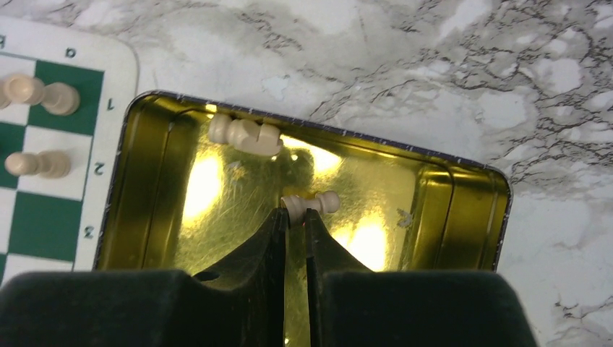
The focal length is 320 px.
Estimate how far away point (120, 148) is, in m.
0.127
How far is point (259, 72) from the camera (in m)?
0.182
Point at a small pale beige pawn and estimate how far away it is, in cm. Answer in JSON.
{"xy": [324, 204], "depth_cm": 15.6}
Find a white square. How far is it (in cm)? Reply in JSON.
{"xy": [43, 139], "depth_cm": 17.5}
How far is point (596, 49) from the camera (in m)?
0.194
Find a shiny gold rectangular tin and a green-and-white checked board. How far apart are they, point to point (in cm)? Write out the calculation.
Shiny gold rectangular tin: at (420, 218), depth: about 18.9 cm
Green-and-white checked board: at (52, 209), depth: about 17.7 cm
Difference in the image plane: about 21.4 cm
Depth difference = 18.9 - 17.7 = 1.2 cm
Straight-line distance = sqrt(difference in the image plane^2 + depth difference^2) = sqrt(21.4^2 + 1.2^2) = 21.4 cm
